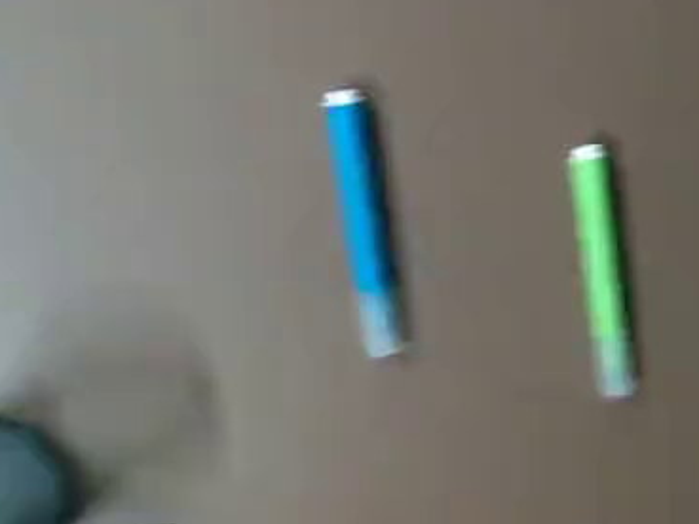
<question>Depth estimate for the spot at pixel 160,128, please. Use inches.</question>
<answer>Its depth is about 14.8 in.</answer>
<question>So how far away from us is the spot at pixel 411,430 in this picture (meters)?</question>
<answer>Approximately 0.397 m.</answer>
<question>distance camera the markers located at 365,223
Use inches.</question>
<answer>Around 14.6 in.</answer>
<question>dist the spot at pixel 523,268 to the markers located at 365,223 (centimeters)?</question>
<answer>It's about 8.5 cm.</answer>
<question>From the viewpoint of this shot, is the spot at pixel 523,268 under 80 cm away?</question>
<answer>yes</answer>
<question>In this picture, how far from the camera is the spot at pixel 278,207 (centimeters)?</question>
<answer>38.0 cm or so.</answer>
